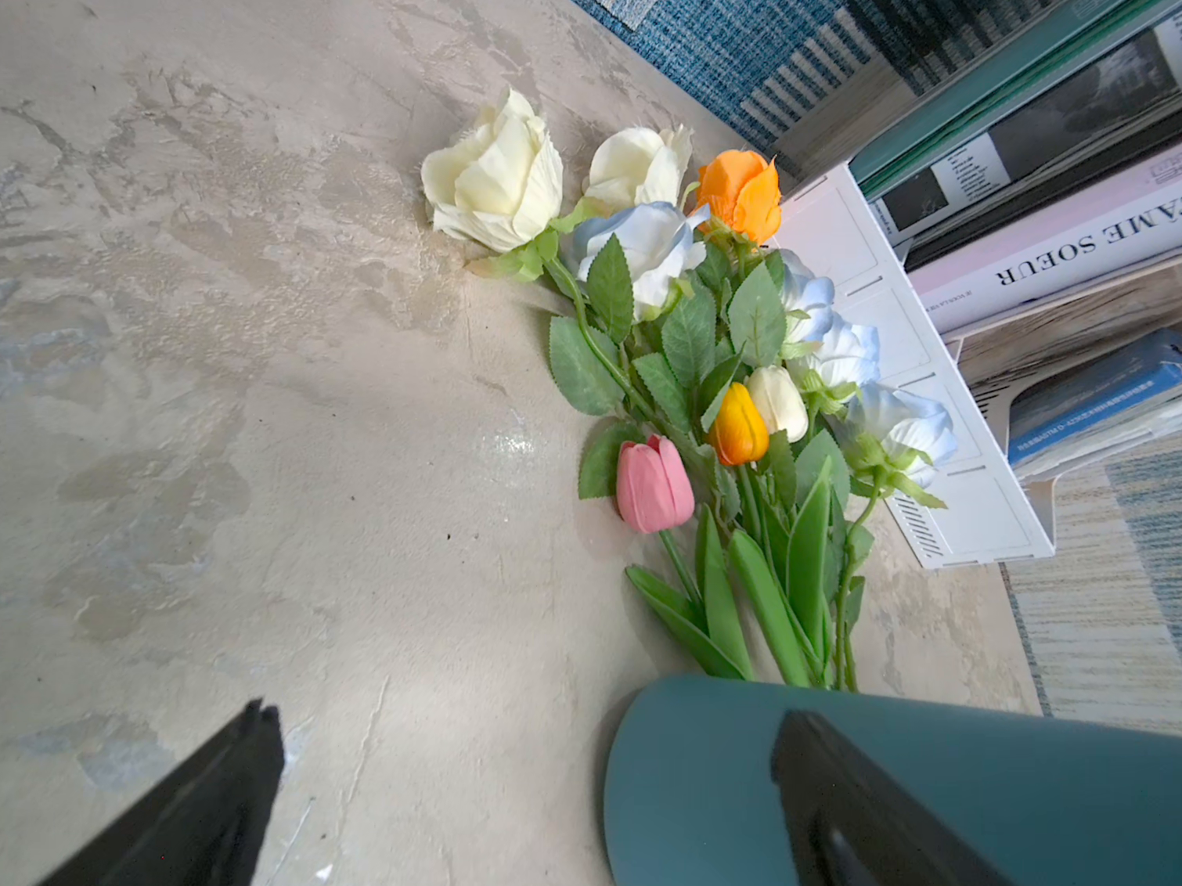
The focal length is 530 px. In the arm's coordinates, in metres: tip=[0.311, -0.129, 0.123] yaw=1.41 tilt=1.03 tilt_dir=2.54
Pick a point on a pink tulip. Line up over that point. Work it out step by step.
Pink tulip: pixel (655, 496)
Going straight down, the gripper lands at: (350, 714)
Offset right in the image ~ 0.122 m
Offset up in the image ~ 0.086 m
Image right, in the arm's axes = (cos(yaw), sin(yaw)) = (cos(1.41), sin(1.41)) = (0.160, 0.987)
Image up, in the arm's axes = (-sin(yaw), cos(yaw)) = (-0.987, 0.160)
Move = offset right * image right + offset up * image up = 0.122 * (0.160, 0.987) + 0.086 * (-0.987, 0.160) = (-0.065, 0.134) m
New position = tip + move = (0.311, -0.129) + (-0.065, 0.134) = (0.246, 0.005) m
Length of the move = sqrt((-0.065)**2 + 0.134**2) = 0.149 m
Lined up before the move (within 0.02 m)? 0.149 >= 0.02, so no
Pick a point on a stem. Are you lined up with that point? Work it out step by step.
Stem: pixel (692, 591)
Going straight down, the gripper lands at: (350, 714)
Offset right in the image ~ 0.158 m
Offset up in the image ~ 0.049 m
Image right, in the arm's axes = (cos(yaw), sin(yaw)) = (cos(1.41), sin(1.41)) = (0.160, 0.987)
Image up, in the arm's axes = (-sin(yaw), cos(yaw)) = (-0.987, 0.160)
Move = offset right * image right + offset up * image up = 0.158 * (0.160, 0.987) + 0.049 * (-0.987, 0.160) = (-0.023, 0.164) m
New position = tip + move = (0.311, -0.129) + (-0.023, 0.164) = (0.288, 0.035) m
Length of the move = sqrt((-0.023)**2 + 0.164**2) = 0.166 m
Lined up (within 0.02 m)? 0.166 >= 0.02, so no
